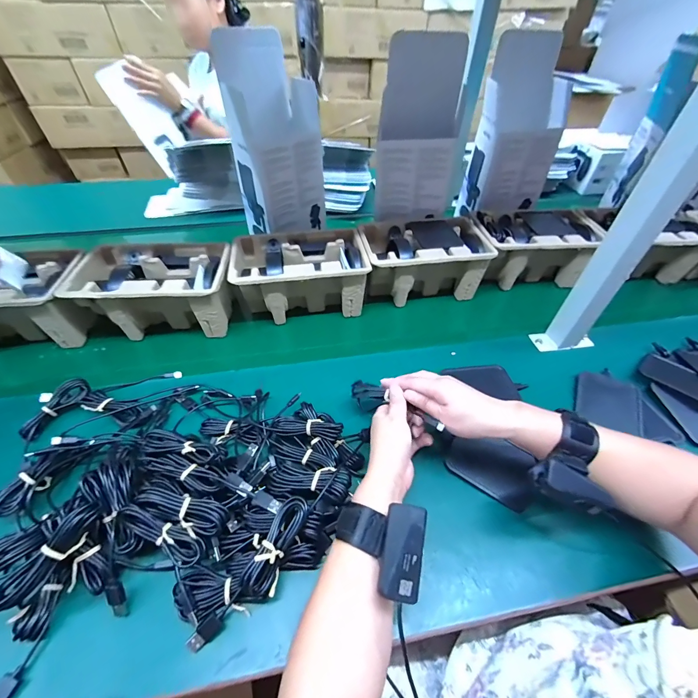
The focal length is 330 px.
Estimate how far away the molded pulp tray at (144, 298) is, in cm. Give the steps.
Edge pixels: (58, 296), (230, 289)
Real size ≈ 28.9 cm
Apparent size = sqrt((230 - 58)^2 + (296 - 289)^2) = 172 px
Distance from the camera = focal length * real size / apparent size = 330 * 28.9 / 172 = 55.4 cm
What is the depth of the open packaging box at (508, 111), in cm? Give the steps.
Edge pixels: (542, 30), (497, 215)
Real size ≈ 40.0 cm
Apparent size = sqrt((542 - 497)^2 + (215 - 30)^2) = 190 px
Distance from the camera = focal length * real size / apparent size = 330 * 40.0 / 190 = 69.5 cm
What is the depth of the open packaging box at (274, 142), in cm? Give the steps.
Edge pixels: (253, 27), (297, 231)
Real size ≈ 42.0 cm
Apparent size = sqrt((297 - 253)^2 + (231 - 27)^2) = 209 px
Distance from the camera = focal length * real size / apparent size = 330 * 42.0 / 209 = 66.3 cm
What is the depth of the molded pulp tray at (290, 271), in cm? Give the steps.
Edge pixels: (227, 279), (371, 270)
Real size ≈ 25.8 cm
Apparent size = sqrt((371 - 227)^2 + (279 - 270)^2) = 144 px
Distance from the camera = focal length * real size / apparent size = 330 * 25.8 / 144 = 59.1 cm
